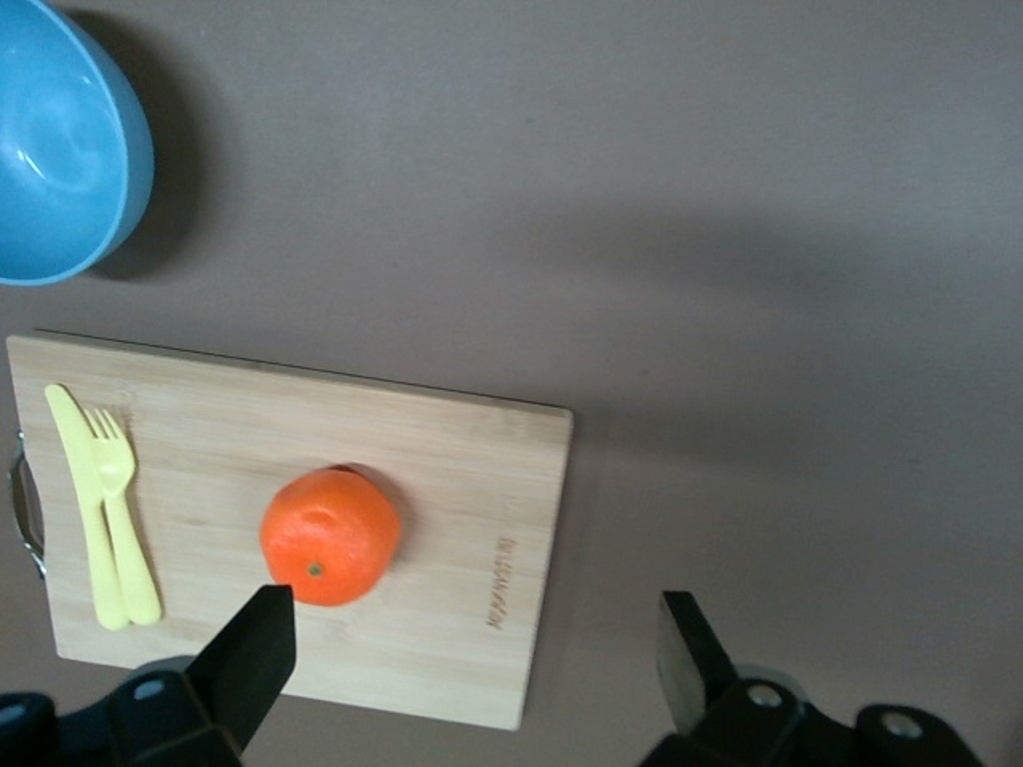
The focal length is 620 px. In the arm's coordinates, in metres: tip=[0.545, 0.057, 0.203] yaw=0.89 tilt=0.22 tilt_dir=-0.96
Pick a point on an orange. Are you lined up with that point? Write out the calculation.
Orange: at (331, 534)
Going straight down, the gripper lands at: (520, 391)
Gap right in the image ≈ -0.096 m
Gap up in the image ≈ -0.059 m
Image right, in the arm's axes = (cos(yaw), sin(yaw)) = (cos(0.89), sin(0.89)) = (0.629, 0.777)
Image up, in the arm's axes = (-sin(yaw), cos(yaw)) = (-0.777, 0.629)
Move = gap right × image right + gap up × image up = -0.096 × (0.629, 0.777) + (-0.059) × (-0.777, 0.629) = (-0.015, -0.112) m
Target = tip + move = (0.545, 0.057) + (-0.015, -0.112) = (0.530, -0.055) m
Length of the move = √((-0.015)² + (-0.112)²) = 0.113 m
Lined up (within 0.02 m)? 0.113 ≥ 0.02, so no
